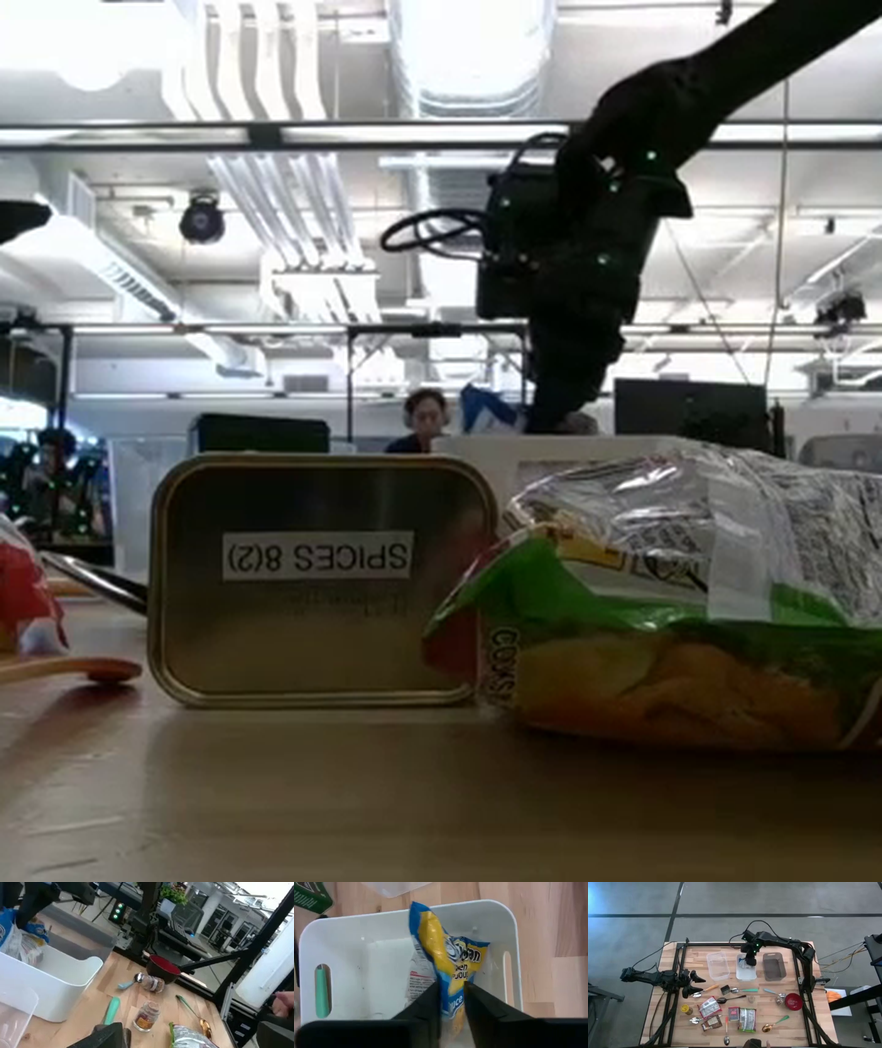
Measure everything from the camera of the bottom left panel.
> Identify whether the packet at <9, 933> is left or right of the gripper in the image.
Left
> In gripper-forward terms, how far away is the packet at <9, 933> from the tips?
0.227 metres
